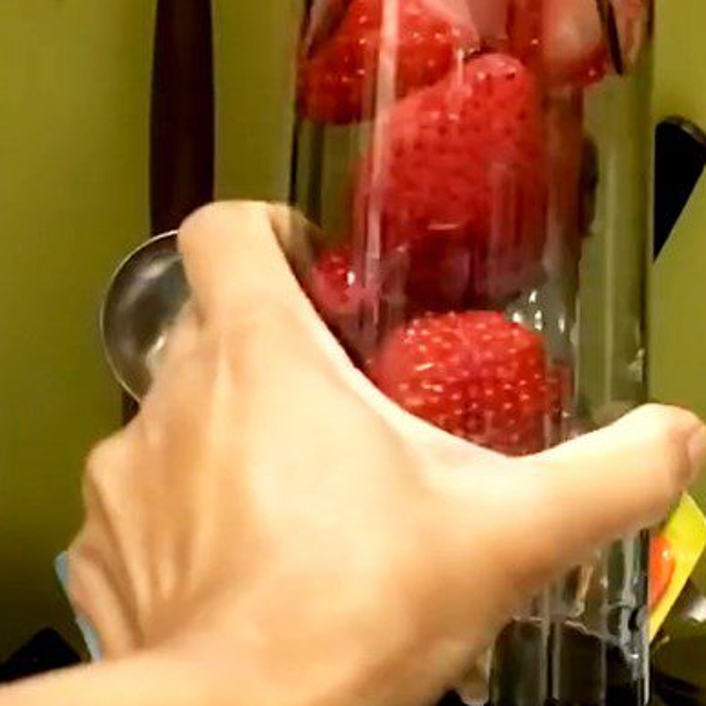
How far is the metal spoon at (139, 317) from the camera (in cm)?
73.1
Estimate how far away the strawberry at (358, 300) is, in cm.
58.5
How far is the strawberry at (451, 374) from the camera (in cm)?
56.4
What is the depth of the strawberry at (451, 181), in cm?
58.1
